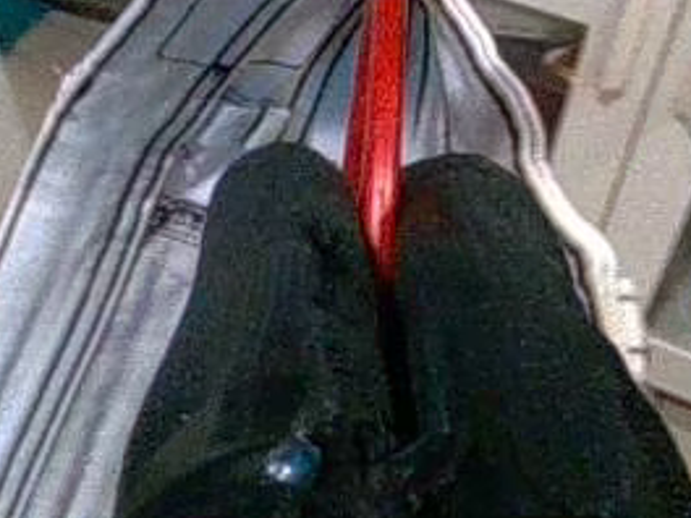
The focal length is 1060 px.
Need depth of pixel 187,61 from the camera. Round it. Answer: Approximately 0.19 m
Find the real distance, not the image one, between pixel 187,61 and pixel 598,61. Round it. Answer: Approximately 0.72 m
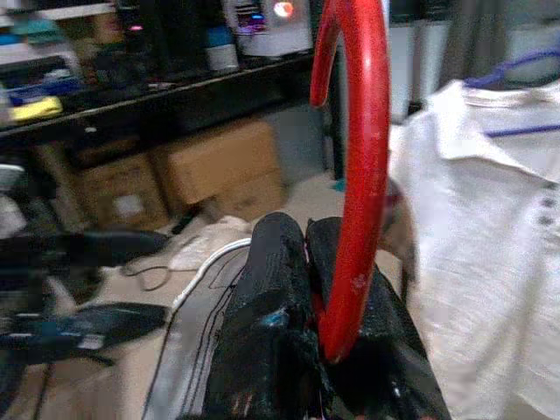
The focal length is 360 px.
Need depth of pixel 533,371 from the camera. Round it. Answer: Approximately 0.47 m
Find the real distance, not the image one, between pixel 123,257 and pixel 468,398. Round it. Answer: Approximately 0.50 m
